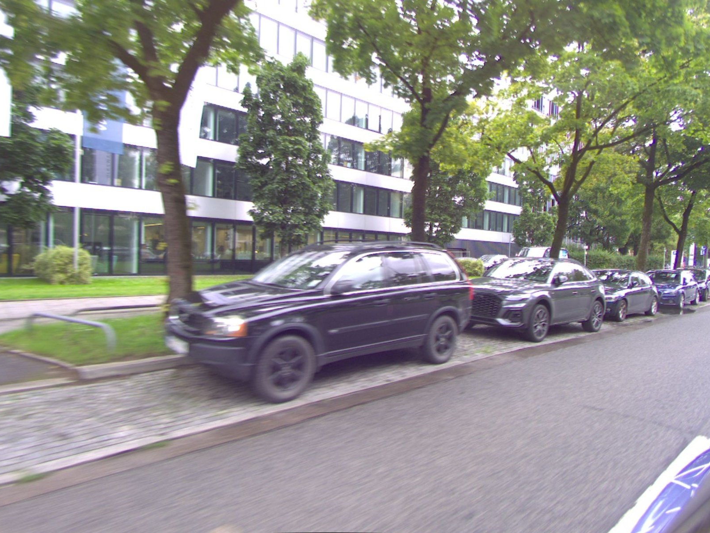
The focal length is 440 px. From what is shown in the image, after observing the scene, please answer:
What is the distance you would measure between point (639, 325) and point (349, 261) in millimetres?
9893

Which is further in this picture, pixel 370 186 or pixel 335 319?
pixel 370 186

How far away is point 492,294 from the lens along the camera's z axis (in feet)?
28.9

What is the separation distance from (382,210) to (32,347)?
3413 centimetres

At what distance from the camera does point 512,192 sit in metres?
57.4

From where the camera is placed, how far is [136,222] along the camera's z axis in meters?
22.9

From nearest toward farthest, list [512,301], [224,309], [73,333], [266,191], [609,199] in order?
[224,309]
[73,333]
[512,301]
[266,191]
[609,199]

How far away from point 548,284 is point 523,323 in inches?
45.2

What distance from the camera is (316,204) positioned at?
2387 cm

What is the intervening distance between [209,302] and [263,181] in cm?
1976

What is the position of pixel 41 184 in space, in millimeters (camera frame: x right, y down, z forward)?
(-12749, -3181, 17166)

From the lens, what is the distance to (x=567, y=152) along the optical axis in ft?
50.1

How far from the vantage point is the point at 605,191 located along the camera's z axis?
5055 centimetres

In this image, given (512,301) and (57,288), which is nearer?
(512,301)

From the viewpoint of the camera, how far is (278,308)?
15.4 feet

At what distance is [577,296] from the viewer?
9.73 m

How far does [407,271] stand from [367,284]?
1043mm

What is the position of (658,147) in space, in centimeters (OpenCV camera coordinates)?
(1514, -571, 2286)

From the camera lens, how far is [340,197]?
1432 inches

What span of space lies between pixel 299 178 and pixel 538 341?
54.4ft

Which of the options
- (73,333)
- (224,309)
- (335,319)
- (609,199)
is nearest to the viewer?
(224,309)

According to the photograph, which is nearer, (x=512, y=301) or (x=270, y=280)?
(x=270, y=280)

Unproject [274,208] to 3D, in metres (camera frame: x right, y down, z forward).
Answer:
(-4.14, -2.84, 22.50)
